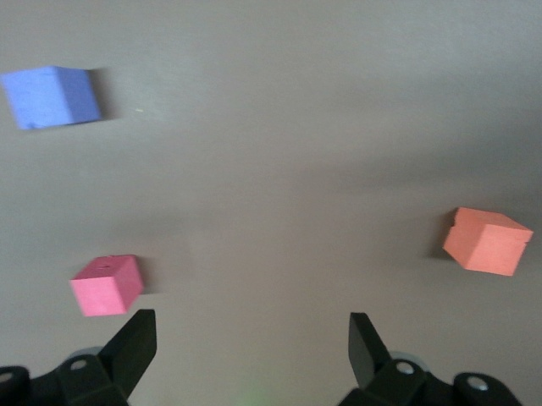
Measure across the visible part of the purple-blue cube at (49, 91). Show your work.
Real size ≈ 5.9 cm
Endpoints: (46, 67), (54, 125)
Size in pixels = √((54 - 46)² + (125 - 67)²) = 59 px
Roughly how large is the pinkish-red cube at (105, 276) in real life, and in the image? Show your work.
Real size ≈ 8.0 cm
Endpoints: (103, 257), (110, 313)
Size in pixels = √((110 - 103)² + (313 - 257)²) = 56 px
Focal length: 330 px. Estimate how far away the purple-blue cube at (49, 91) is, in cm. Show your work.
Distance = focal length · real size / size in pixels = 330 · 5.9 / 59 = 33.0 cm
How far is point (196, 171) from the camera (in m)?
0.429
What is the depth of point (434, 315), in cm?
49.2
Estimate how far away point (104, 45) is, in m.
0.380
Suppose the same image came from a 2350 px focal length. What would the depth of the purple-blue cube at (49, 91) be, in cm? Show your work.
Distance = focal length · real size / size in pixels = 2350 · 5.9 / 59 = 235.0 cm
